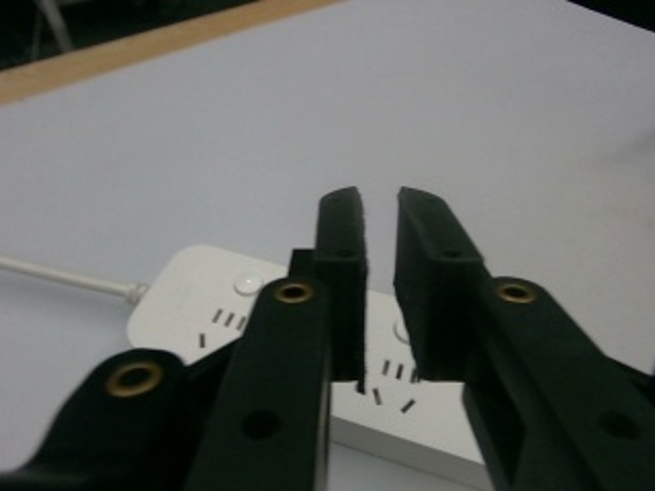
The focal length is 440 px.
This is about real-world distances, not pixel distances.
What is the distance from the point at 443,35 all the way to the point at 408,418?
456mm

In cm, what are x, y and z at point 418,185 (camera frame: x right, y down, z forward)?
(6.8, -4.5, 32.7)

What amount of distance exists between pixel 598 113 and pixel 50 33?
194.7cm

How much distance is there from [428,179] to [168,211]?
187 millimetres

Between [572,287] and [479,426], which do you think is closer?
[479,426]

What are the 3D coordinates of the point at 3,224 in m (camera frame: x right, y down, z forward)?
(-0.211, -0.014, 0.295)

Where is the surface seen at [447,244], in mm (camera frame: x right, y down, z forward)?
(23, 0, 85)

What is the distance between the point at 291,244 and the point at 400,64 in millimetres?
267

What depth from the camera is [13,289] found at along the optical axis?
260 millimetres

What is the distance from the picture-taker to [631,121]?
1.277 feet

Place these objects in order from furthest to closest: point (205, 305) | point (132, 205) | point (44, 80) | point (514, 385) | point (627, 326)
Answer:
1. point (44, 80)
2. point (132, 205)
3. point (627, 326)
4. point (205, 305)
5. point (514, 385)

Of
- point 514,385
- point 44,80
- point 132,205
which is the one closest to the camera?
point 514,385

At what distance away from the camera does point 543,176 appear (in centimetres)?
33.5

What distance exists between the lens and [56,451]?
0.169 feet

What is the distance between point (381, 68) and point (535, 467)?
0.440m

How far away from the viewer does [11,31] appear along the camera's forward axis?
5.236 feet

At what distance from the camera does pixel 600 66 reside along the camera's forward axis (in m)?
0.460

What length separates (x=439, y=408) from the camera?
0.616 ft

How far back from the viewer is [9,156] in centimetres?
34.1

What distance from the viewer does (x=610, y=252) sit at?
0.284 metres

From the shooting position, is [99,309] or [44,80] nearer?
[99,309]

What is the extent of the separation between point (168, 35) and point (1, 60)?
1.540 metres

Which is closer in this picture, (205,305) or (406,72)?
(205,305)
